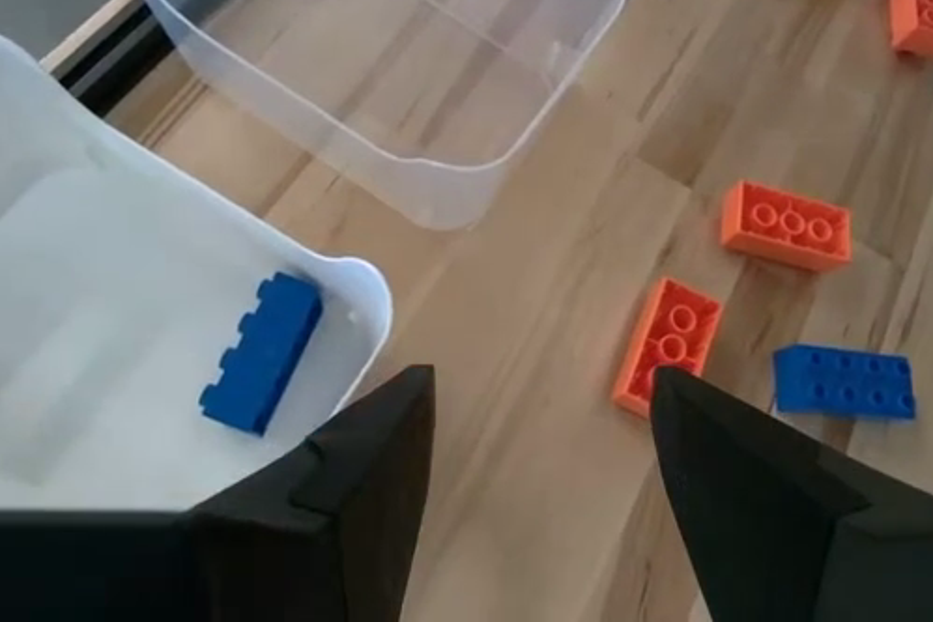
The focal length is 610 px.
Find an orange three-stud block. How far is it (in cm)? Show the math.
Position in the image: (677, 316)
Opposite edges: (630, 338), (704, 366)
Size in pixels = √((704 - 630)² + (366 - 338)²) = 79 px
True size ≈ 3.7 cm
Distance from the camera = focal length × true size / size in pixels = 610 × 3.7 / 79 = 28.6 cm
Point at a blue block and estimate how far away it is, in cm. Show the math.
Position in the image: (840, 381)
Opposite edges: (777, 377), (911, 386)
Size in pixels = √((911 - 777)² + (386 - 377)²) = 134 px
True size ≈ 6.6 cm
Distance from the camera = focal length × true size / size in pixels = 610 × 6.6 / 134 = 30.0 cm
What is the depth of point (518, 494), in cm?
27.4
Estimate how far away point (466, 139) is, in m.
0.326
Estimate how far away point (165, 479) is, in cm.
25.0
